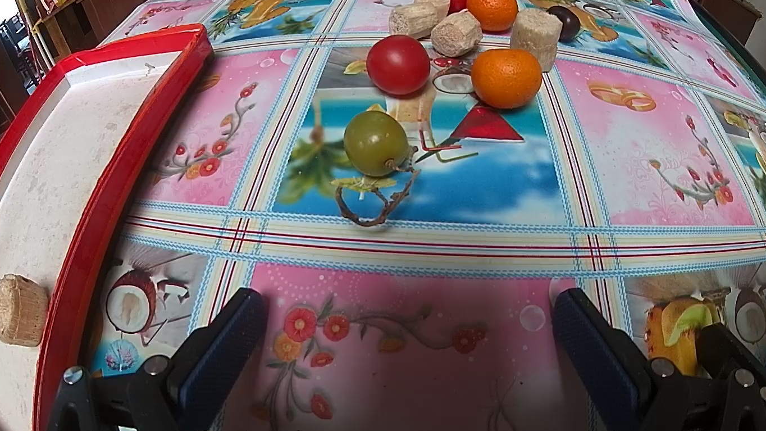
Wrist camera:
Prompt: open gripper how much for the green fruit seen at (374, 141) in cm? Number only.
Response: 2.4

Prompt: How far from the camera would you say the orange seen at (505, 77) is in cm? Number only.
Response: 14.7

